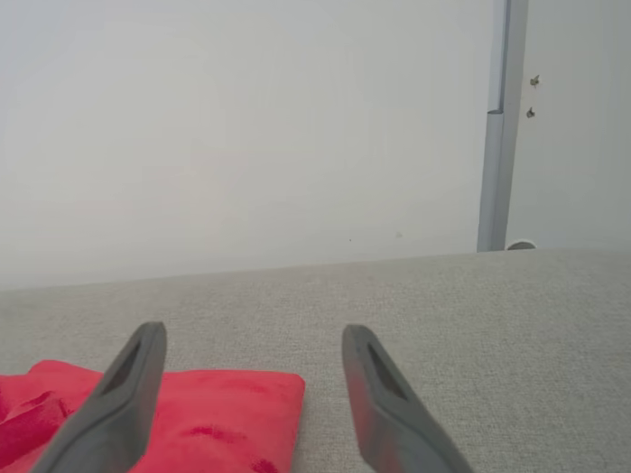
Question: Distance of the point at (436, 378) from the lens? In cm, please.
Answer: 29.2

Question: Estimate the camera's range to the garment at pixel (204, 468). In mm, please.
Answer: 177

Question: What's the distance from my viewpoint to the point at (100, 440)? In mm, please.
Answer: 69

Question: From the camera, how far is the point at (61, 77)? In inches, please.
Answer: 20.6

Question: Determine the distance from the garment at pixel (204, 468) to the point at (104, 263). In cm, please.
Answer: 53.8

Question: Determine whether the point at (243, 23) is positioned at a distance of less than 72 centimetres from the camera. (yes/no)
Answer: Yes.

